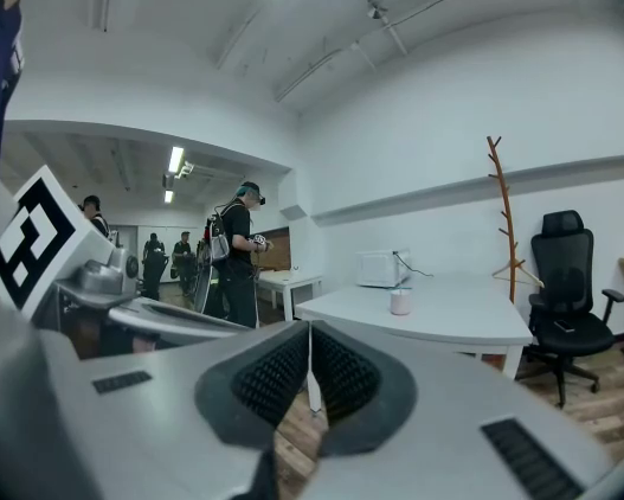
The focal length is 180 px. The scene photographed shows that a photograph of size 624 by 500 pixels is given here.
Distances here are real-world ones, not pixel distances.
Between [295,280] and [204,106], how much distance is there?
212.1cm

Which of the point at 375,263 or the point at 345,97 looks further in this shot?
the point at 345,97

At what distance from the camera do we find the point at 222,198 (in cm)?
463.9

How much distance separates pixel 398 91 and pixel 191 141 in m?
2.17

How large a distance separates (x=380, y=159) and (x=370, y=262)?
1.06 m

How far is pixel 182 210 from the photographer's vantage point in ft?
17.50

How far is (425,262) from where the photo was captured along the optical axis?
1.46 metres

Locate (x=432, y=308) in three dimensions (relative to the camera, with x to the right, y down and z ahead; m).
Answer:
(0.533, 0.268, 0.701)

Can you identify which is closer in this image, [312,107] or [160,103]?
[160,103]

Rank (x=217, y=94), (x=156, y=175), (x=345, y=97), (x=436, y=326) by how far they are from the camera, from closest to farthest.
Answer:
1. (x=436, y=326)
2. (x=217, y=94)
3. (x=345, y=97)
4. (x=156, y=175)

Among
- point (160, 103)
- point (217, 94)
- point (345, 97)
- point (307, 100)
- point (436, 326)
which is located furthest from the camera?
point (307, 100)

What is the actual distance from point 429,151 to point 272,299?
3142 mm

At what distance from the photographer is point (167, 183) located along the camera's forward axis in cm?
338.8

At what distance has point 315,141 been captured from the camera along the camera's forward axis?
2120 millimetres

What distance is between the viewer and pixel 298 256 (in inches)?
92.59

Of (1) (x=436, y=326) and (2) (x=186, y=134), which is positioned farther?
(2) (x=186, y=134)

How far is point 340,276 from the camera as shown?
213.4 centimetres

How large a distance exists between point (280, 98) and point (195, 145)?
1.38 meters

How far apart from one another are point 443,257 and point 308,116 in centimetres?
247.9

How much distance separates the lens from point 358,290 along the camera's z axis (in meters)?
1.19

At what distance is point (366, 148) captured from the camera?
1651 millimetres

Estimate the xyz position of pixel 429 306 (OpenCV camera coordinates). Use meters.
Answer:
(0.543, 0.270, 0.742)

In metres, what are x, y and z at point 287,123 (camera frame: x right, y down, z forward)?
(-0.350, -1.790, 2.168)
